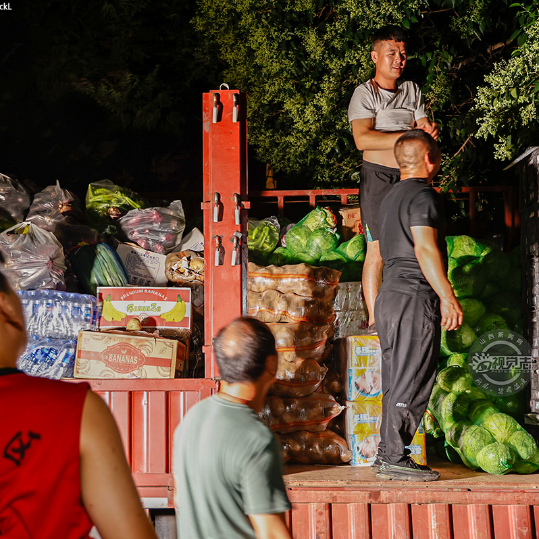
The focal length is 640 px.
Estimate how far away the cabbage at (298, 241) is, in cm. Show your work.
Edge pixels: (306, 226), (293, 254)
True size ≈ 25.6 cm
Apparent size = √((306 − 293)² + (254 − 226)²) = 31 px
Depth = focal length × true size ÷ apparent size = 640 × 25.6 ÷ 31 = 528.5 cm
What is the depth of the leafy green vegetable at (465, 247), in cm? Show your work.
Edge pixels: (447, 252), (490, 247)
True size ≈ 32.0 cm
Apparent size = √((490 − 447)² + (252 − 247)²) = 43 px
Depth = focal length × true size ÷ apparent size = 640 × 32.0 ÷ 43 = 476.3 cm
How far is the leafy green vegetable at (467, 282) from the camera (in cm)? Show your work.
Edge pixels: (448, 278), (486, 278)
True size ≈ 27.3 cm
Apparent size = 486 − 448 = 38 px
Depth = focal length × true size ÷ apparent size = 640 × 27.3 ÷ 38 = 459.8 cm
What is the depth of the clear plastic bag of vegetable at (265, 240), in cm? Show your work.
Edge pixels: (264, 219), (263, 264)
True size ≈ 37.5 cm
Apparent size = √((264 − 263)² + (264 − 219)²) = 45 px
Depth = focal length × true size ÷ apparent size = 640 × 37.5 ÷ 45 = 533.3 cm
